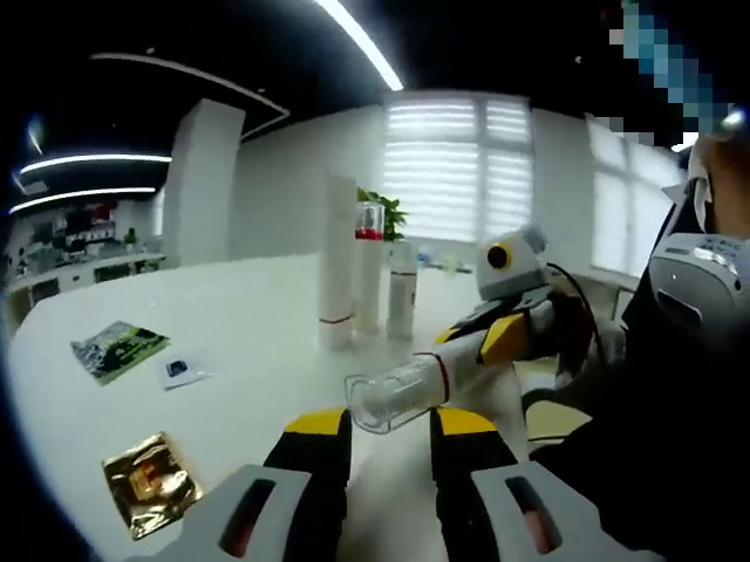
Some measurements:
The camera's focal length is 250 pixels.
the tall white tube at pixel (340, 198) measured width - 3.4 cm.
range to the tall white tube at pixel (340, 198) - 23.7 cm.
